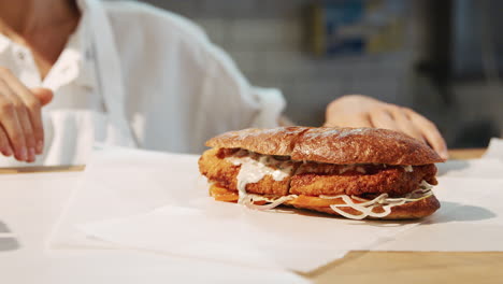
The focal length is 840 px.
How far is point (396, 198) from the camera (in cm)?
69.8
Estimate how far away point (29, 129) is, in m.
0.943
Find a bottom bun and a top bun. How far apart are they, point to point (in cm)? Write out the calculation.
Bottom bun: at (324, 204), depth ~ 69.4 cm
Top bun: at (331, 144), depth ~ 70.0 cm
Offset in the image plane ~ 5.0 cm
Depth offset = 70.0 - 69.4 = 0.6 cm
Straight-line distance = sqrt(offset in the image plane**2 + depth offset**2) = sqrt(5.0**2 + 0.6**2) = 5.0 cm
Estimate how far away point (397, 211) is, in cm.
68.3
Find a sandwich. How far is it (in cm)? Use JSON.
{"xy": [324, 170], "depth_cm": 71.7}
